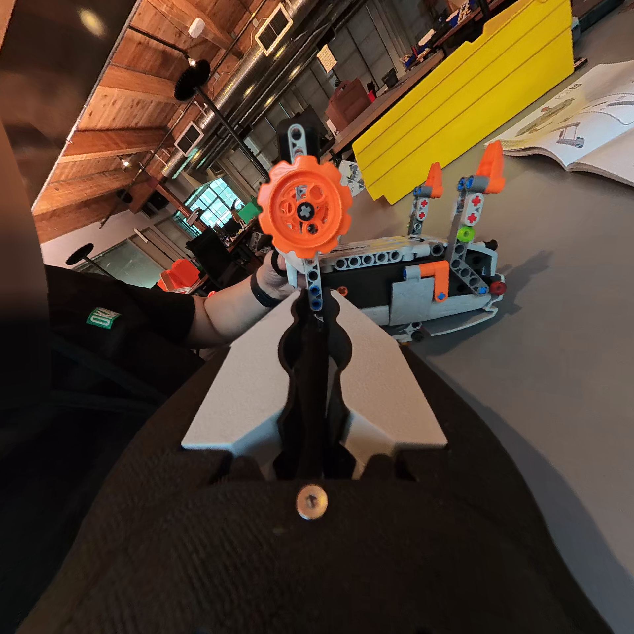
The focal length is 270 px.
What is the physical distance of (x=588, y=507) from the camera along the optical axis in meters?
0.096

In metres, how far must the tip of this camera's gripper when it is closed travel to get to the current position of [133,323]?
0.289

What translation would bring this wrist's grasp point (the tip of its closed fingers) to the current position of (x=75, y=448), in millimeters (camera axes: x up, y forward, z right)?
(-117, 57, -189)

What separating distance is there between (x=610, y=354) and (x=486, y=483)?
11.9cm

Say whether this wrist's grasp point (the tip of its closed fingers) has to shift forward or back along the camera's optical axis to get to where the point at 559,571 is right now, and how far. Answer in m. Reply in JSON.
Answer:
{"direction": "back", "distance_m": 0.108}

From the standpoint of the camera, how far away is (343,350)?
98mm

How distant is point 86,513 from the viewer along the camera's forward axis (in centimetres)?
19.4

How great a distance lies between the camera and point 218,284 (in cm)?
239.5

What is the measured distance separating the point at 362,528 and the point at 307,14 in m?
7.343

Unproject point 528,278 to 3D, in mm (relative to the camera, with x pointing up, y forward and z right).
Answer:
(26, 178, 142)

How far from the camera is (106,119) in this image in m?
4.548

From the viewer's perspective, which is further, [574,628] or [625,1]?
[625,1]

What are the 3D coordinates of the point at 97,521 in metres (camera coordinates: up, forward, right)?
(-0.039, 0.051, -0.042)

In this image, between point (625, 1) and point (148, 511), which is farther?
point (625, 1)

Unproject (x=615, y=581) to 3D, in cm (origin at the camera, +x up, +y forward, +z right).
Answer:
(-8.2, 8.3, 9.3)

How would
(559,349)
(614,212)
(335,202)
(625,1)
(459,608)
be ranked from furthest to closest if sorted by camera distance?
(625,1)
(614,212)
(559,349)
(335,202)
(459,608)

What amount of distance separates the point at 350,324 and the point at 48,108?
153.07 inches

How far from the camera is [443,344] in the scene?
187mm

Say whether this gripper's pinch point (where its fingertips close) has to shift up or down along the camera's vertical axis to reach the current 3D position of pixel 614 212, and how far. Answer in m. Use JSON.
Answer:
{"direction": "up", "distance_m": 0.053}

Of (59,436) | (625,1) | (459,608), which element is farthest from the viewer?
(625,1)

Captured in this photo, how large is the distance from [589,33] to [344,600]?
0.715m

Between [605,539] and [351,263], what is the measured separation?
146 mm

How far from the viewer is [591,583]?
3.35 inches

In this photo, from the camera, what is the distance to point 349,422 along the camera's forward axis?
0.230 feet

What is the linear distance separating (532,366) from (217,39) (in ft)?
21.394

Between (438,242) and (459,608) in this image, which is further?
(438,242)

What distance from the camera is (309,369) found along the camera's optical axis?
0.245 m
